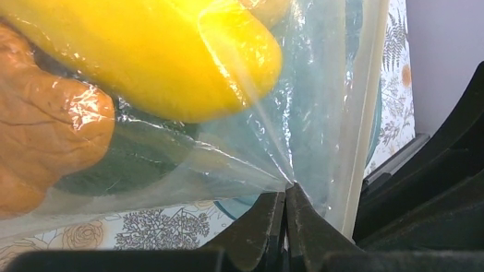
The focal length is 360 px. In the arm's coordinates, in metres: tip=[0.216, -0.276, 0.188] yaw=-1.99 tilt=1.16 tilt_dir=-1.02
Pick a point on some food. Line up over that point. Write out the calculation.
Food: at (56, 119)
Where the gripper would land: (97, 166)
Error right in the image ≈ -0.069 m
Error up in the image ≈ 0.027 m
Image right, in the arm's axes = (cos(yaw), sin(yaw)) = (cos(-1.99), sin(-1.99)) = (-0.407, -0.913)
Image up, in the arm's axes = (-sin(yaw), cos(yaw)) = (0.913, -0.407)
Move = error right * image right + error up * image up = -0.069 * (-0.407, -0.913) + 0.027 * (0.913, -0.407) = (0.053, 0.052) m
New position = tip + move = (0.216, -0.276) + (0.053, 0.052) = (0.269, -0.224) m
Length of the move = sqrt(0.053^2 + 0.052^2) = 0.074 m
Lined up already (within 0.02 m)? 0.074 >= 0.02, so no
